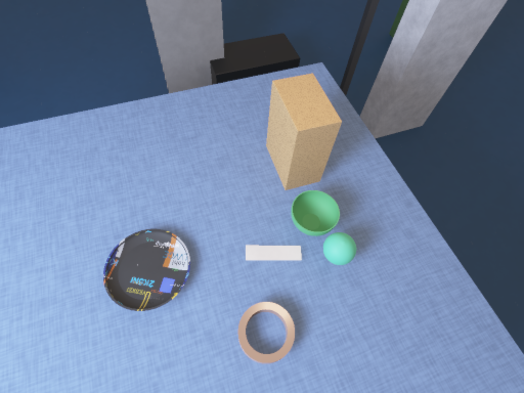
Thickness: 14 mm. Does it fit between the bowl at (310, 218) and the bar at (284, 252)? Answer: Yes.
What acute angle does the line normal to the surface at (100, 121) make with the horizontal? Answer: 90 degrees.
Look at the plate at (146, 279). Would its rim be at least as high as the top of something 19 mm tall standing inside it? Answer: No.
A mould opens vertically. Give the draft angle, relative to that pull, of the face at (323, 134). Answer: 0 degrees.
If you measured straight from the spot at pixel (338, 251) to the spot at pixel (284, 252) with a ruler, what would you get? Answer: 116 mm.
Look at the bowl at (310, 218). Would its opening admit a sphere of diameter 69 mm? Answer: Yes.
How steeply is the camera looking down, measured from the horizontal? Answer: 59 degrees.
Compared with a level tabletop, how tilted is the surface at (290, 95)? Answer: 0 degrees.
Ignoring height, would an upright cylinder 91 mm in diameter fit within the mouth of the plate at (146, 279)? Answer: Yes.
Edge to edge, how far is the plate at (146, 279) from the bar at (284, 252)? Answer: 112 mm.
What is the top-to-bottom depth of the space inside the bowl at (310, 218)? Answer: 52 mm.
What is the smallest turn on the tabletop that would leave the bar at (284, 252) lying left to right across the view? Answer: 1 degree.
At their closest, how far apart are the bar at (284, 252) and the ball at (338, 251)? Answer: 47 mm.
